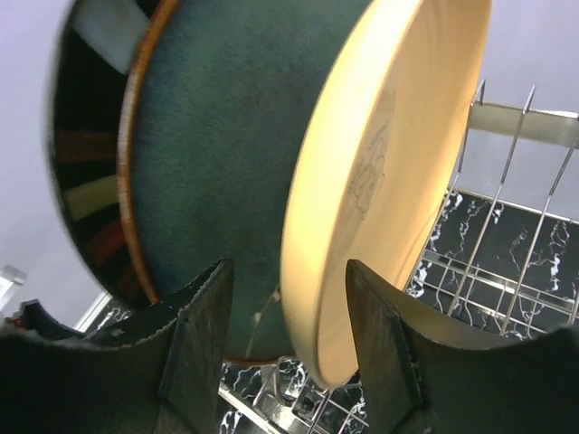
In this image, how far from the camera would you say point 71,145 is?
127mm

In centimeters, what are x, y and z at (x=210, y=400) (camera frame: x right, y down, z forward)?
(-2.6, 5.6, 10.9)

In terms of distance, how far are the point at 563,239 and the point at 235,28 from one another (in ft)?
1.94

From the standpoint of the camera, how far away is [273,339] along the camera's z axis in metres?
0.19

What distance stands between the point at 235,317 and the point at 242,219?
0.157ft

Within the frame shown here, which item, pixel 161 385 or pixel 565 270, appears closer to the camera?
pixel 161 385

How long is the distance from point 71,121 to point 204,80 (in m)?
0.05

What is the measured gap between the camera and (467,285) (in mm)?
502

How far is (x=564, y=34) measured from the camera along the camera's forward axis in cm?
33.8

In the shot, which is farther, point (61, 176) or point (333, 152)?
point (61, 176)

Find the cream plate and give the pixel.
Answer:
(384, 173)

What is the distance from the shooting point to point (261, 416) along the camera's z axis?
18.6cm

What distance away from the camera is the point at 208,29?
12.4cm

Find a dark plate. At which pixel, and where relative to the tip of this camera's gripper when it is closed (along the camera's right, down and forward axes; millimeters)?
(218, 154), offset (-29, -47, -3)

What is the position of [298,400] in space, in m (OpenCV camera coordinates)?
(0.007, 0.263, 0.516)

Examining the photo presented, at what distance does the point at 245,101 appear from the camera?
0.15m

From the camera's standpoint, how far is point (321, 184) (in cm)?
10.3

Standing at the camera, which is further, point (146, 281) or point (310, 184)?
point (146, 281)

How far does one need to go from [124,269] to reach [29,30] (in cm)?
60.4
